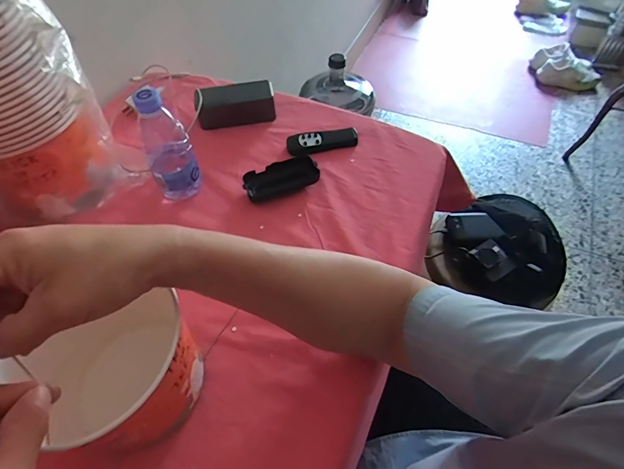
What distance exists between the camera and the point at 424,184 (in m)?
0.588

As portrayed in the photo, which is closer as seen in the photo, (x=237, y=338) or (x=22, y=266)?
(x=22, y=266)

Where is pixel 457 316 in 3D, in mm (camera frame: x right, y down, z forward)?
(124, 70, 335)

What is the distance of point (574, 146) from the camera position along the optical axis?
1500mm

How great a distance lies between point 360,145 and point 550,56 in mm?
1688

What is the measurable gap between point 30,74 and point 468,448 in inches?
22.76

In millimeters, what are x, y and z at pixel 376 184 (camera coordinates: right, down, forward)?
(98, -75, 592)

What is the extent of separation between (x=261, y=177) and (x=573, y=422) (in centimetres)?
46.3

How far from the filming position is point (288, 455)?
40.6cm

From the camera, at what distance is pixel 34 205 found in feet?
1.744

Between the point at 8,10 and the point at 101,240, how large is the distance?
298 millimetres

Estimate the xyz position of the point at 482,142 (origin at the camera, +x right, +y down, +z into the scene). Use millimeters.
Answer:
(709, -386, 1640)

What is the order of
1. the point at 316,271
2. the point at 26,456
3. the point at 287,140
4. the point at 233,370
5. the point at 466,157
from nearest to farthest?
the point at 26,456 < the point at 316,271 < the point at 233,370 < the point at 287,140 < the point at 466,157

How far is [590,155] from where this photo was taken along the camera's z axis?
1580 millimetres

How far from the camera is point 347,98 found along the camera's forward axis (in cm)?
137.7

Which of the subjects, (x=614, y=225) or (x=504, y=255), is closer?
(x=504, y=255)

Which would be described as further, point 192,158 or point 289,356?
point 192,158

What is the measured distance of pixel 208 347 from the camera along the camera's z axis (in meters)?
0.459

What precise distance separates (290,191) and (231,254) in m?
0.276

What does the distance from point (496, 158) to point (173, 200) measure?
1.407 metres

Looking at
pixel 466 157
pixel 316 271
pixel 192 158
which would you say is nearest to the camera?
pixel 316 271

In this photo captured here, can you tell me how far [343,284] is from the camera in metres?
0.361

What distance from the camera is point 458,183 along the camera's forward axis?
2.375 feet
